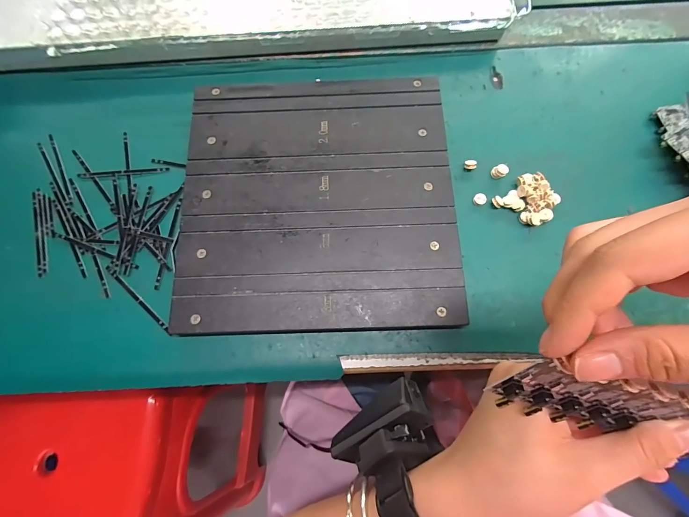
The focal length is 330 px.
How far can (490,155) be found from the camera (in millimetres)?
303

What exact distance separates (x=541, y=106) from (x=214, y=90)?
0.310 meters

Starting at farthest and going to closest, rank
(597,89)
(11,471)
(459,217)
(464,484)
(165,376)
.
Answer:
(11,471) > (597,89) > (459,217) > (165,376) > (464,484)

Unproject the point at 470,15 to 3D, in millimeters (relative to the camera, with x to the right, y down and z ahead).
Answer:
(118, -226, 305)

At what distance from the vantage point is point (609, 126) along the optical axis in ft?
0.994

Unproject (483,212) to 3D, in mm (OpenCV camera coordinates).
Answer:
(121, -40, 285)

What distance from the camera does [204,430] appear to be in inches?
34.51

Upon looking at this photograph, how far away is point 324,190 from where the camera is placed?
277 mm

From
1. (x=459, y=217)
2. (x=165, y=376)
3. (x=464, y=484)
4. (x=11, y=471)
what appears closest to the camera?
(x=464, y=484)

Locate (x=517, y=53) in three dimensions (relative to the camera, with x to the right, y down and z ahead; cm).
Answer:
(17.4, -20.5, 32.7)

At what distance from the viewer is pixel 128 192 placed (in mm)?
294

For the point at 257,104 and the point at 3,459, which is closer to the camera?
the point at 257,104

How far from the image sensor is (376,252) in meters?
0.262

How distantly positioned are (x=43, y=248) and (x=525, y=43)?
19.36 inches

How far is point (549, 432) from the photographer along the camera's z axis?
6.16 inches

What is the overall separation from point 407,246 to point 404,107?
5.25 inches

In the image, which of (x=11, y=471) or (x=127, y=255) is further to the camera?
(x=11, y=471)

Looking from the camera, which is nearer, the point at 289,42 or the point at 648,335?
the point at 648,335

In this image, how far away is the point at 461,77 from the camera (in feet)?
1.059

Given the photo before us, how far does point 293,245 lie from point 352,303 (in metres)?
0.067

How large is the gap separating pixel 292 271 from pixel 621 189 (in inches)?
11.67

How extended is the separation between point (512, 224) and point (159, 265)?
30.4cm

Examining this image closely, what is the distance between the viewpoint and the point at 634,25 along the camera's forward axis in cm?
32.9
